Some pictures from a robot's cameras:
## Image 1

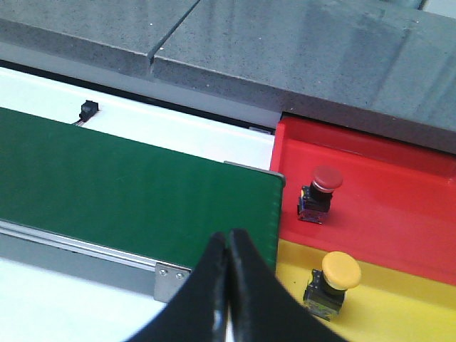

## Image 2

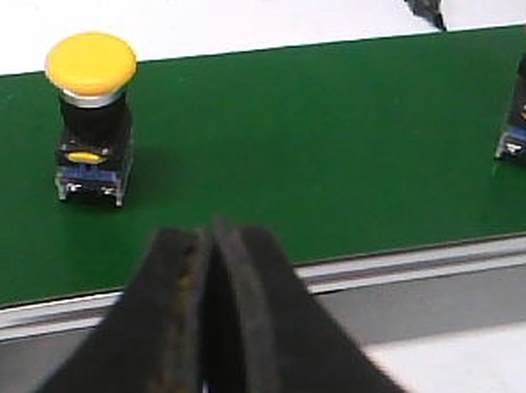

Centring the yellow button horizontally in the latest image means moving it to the right.
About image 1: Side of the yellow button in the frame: right.
